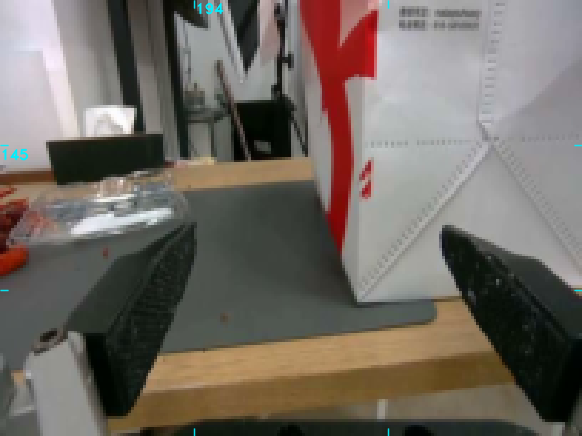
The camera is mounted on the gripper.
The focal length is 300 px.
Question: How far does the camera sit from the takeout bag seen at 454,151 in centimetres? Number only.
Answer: 19.9

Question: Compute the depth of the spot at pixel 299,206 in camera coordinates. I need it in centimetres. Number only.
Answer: 45.7

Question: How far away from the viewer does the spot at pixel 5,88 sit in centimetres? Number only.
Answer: 70.7

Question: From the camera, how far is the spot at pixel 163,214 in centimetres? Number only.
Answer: 44.8

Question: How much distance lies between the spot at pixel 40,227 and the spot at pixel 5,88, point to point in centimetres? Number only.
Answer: 53.5

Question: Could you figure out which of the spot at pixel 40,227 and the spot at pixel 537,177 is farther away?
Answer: spot at pixel 40,227

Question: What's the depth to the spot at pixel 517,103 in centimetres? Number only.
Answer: 19.4

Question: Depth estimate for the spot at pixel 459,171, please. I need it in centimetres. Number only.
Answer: 20.2

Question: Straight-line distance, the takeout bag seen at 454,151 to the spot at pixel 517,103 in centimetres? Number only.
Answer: 4.6

